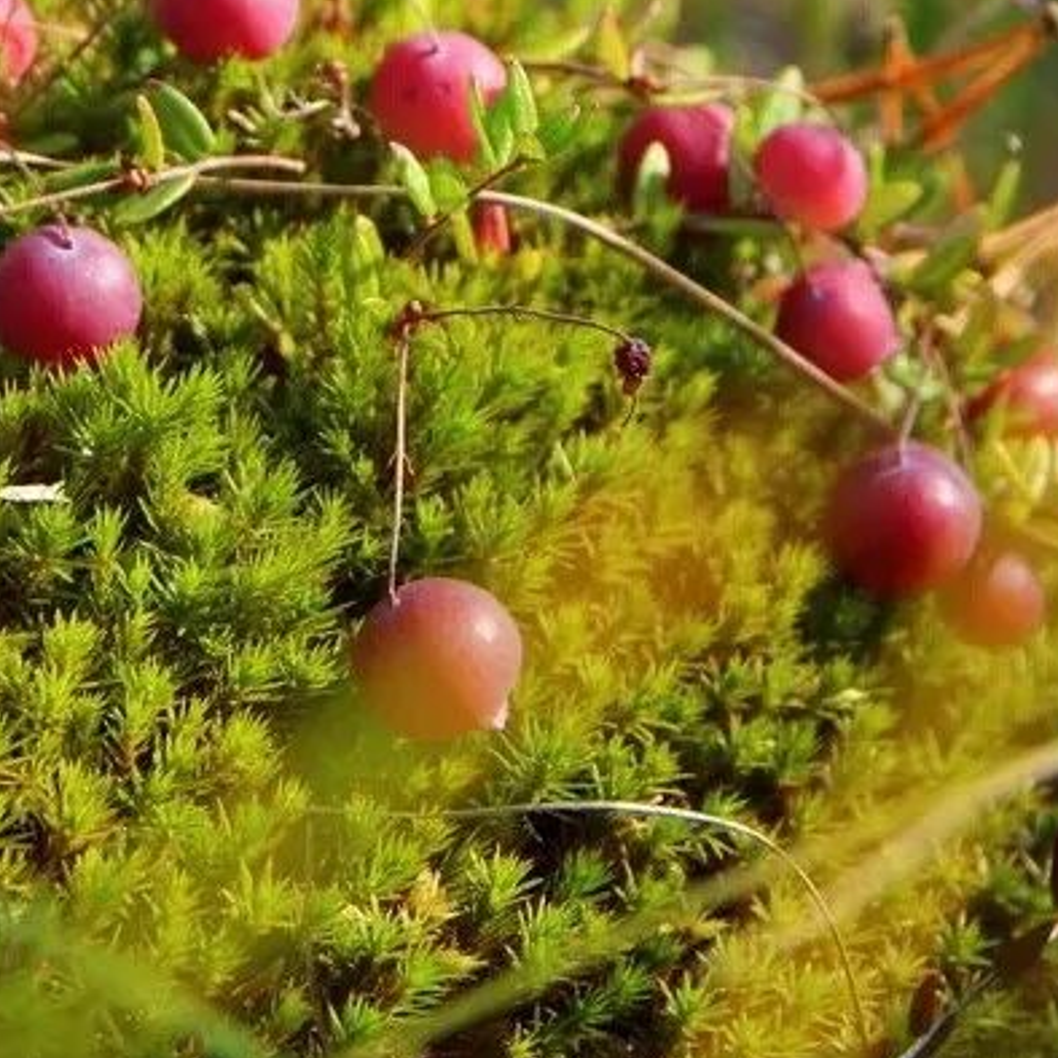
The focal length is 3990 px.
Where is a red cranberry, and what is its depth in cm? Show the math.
Location: (439, 659)
Edges: (347, 659), (524, 656)
Size in pixels = √((524 - 347)² + (659 - 656)²) = 177 px
Physical size ≈ 1.4 cm
Depth = focal length × physical size / size in pixels = 3990 × 1.4 / 177 = 31.6 cm
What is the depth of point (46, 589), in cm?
31.4
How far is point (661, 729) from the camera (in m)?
0.32
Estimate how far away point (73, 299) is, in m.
0.32
